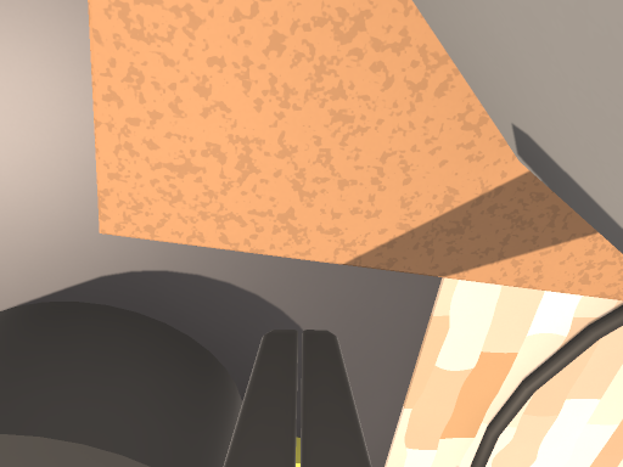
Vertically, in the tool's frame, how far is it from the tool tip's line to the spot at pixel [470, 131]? up by 3.7 centimeters
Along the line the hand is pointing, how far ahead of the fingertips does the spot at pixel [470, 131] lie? 1.0 centimeters
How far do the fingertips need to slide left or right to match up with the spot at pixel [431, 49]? right by 2.1 centimeters
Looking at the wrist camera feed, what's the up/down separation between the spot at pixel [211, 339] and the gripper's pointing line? down by 5.1 centimeters
